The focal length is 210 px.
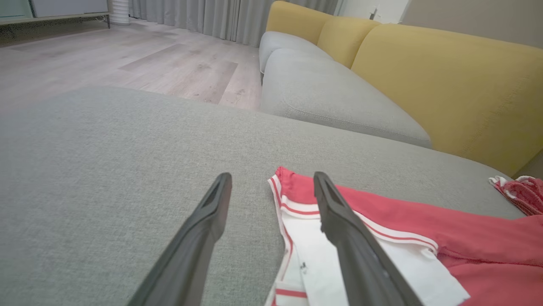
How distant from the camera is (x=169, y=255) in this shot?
0.202ft

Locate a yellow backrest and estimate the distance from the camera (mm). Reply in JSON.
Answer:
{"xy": [445, 80], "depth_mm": 731}

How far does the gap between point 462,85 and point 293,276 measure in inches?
34.55

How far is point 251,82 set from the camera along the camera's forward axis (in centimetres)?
176.5

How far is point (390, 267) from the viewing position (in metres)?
0.06

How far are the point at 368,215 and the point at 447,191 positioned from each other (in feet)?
0.63

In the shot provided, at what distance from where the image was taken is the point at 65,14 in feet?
5.22

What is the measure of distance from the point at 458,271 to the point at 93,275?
31.5 cm

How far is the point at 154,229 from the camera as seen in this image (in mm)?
171

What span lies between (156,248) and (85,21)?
3.31m

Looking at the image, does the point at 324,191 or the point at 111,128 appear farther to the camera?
the point at 111,128

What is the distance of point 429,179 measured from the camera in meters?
0.33

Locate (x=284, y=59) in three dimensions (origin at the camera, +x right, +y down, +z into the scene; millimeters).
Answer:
(67, -532, 1069)

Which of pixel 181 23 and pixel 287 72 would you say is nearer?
pixel 287 72

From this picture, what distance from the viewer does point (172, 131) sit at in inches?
11.28

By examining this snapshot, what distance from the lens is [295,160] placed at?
0.944 ft

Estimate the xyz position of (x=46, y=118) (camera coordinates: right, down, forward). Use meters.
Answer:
(-0.301, -0.059, 0.261)

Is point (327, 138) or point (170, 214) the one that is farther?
point (327, 138)
